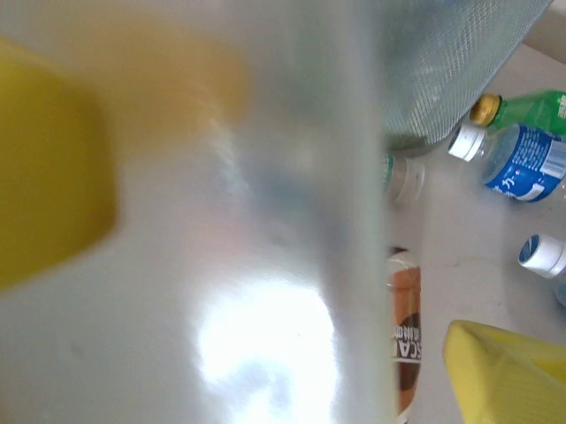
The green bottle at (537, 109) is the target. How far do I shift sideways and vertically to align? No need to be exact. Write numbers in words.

twenty-four centimetres to the right, then one centimetre up

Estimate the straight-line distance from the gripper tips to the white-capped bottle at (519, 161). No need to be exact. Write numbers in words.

twenty-nine centimetres

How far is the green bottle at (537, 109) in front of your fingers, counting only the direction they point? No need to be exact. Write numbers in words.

twenty-seven centimetres

